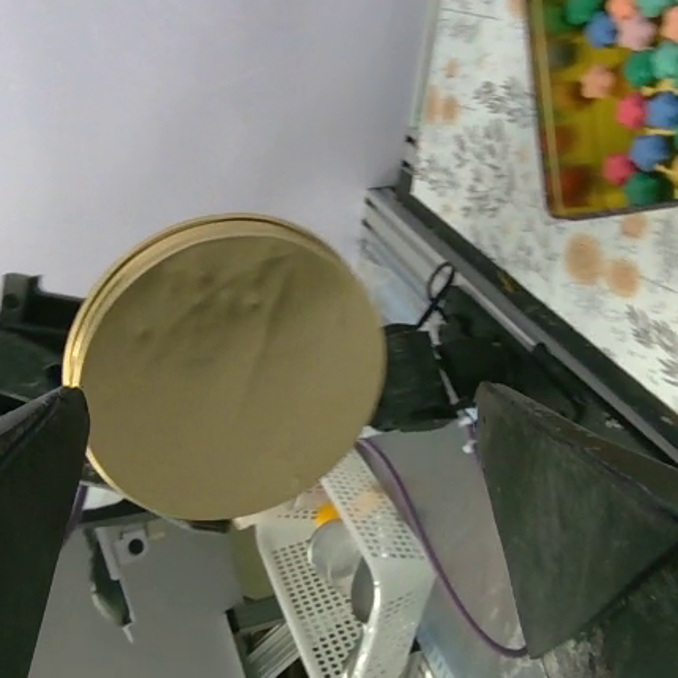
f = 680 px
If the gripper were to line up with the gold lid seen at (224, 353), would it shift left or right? Pretty sure it's left.
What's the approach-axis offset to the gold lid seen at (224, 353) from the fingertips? Around 0.8 inches to go.
